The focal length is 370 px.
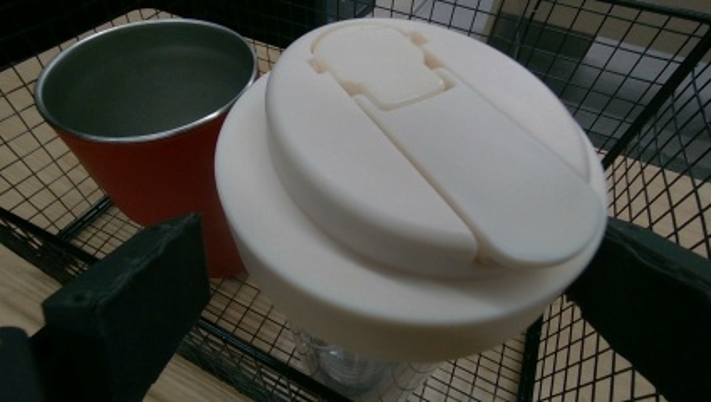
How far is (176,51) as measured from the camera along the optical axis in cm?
18.5

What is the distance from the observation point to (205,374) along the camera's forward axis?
21.1 cm

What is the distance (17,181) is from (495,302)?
379 mm

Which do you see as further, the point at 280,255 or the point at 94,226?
the point at 94,226

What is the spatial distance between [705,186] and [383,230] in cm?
41.6

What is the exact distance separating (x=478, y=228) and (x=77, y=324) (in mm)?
62

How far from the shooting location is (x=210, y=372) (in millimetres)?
209

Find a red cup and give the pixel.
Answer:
(146, 126)

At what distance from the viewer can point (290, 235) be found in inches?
2.54

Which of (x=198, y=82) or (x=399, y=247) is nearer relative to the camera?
(x=399, y=247)

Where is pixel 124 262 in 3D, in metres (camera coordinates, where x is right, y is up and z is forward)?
(-0.040, -0.011, 0.063)

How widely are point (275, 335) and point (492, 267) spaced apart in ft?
0.636

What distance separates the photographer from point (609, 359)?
0.227m

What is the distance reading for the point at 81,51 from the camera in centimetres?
16.0

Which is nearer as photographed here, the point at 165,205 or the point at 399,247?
the point at 399,247

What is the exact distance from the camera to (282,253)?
6.2cm

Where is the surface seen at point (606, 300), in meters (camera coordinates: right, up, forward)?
(0.051, -0.020, 0.073)

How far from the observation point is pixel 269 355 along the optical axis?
0.409ft
